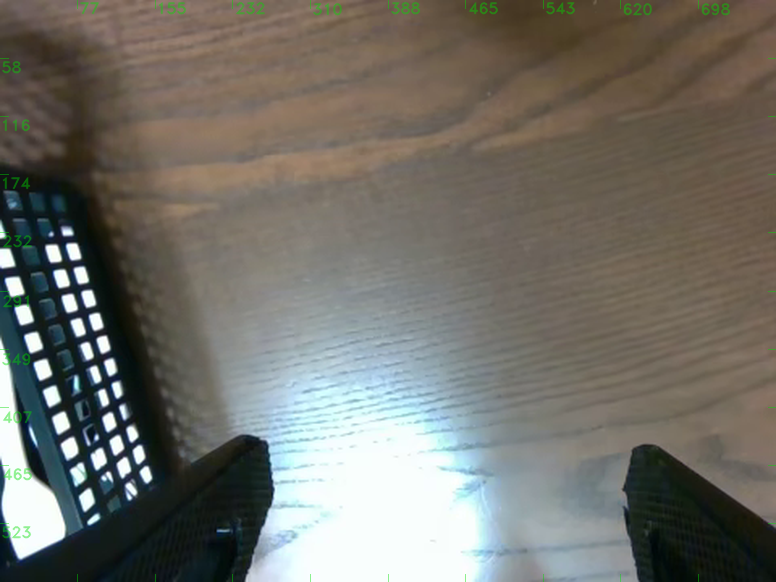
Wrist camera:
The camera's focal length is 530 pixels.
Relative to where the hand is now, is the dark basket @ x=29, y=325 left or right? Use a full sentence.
From the hand's current position, the dark basket @ x=29, y=325 is to the left.

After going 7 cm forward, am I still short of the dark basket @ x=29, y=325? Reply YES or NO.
YES.

